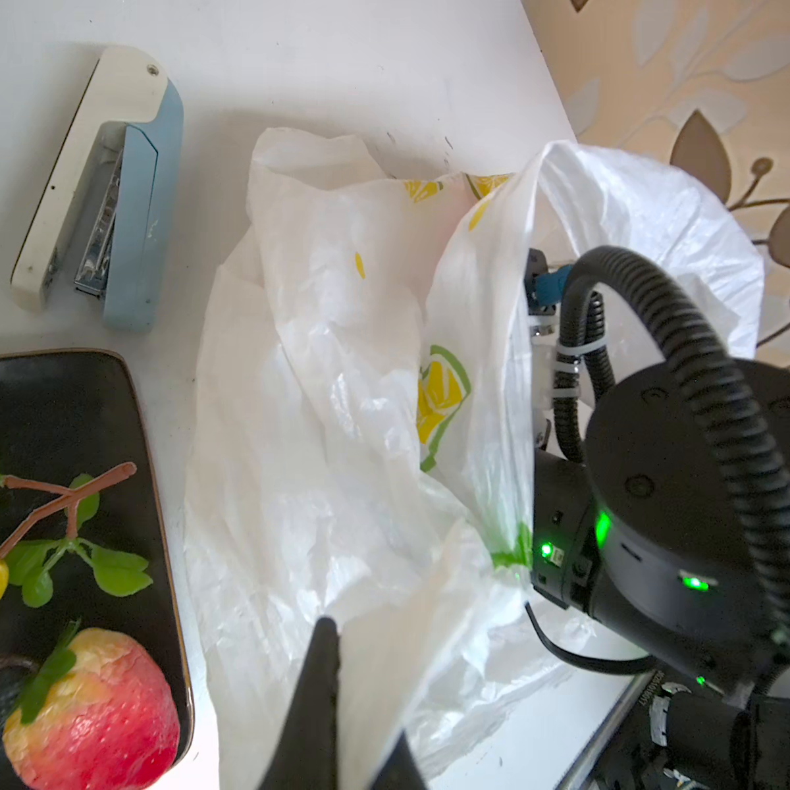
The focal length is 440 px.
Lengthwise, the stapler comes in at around 13.8 cm.
